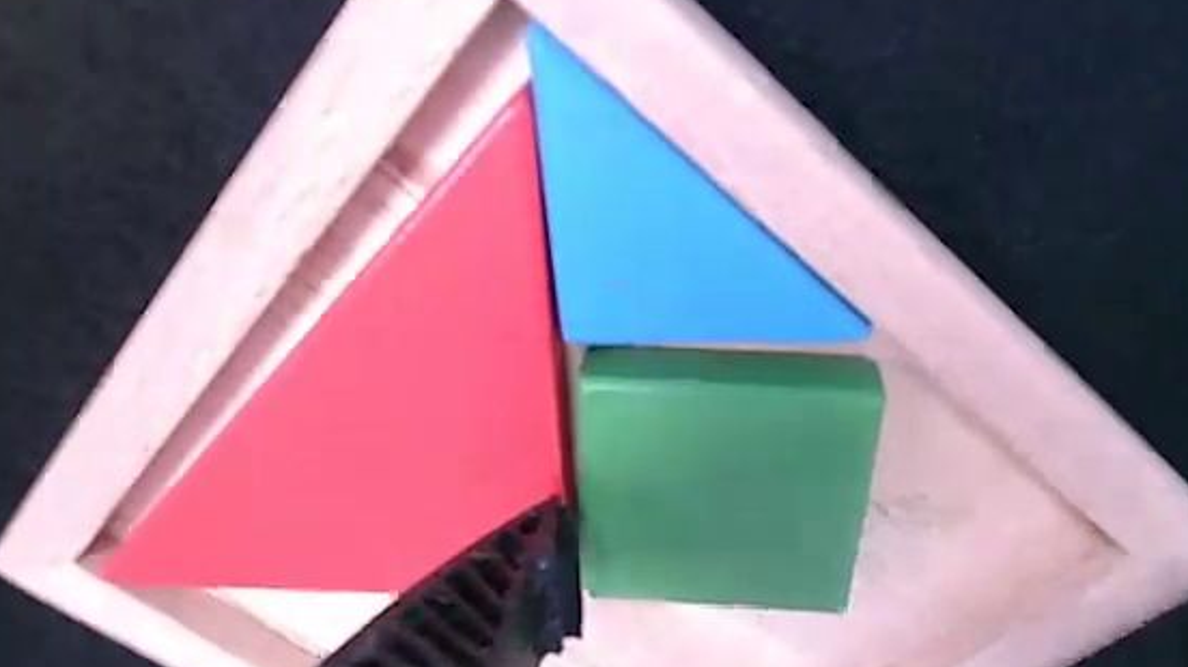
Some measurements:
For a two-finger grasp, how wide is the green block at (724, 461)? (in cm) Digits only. 3.7
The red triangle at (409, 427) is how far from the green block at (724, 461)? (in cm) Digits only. 4.1
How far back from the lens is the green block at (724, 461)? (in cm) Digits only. 12.2
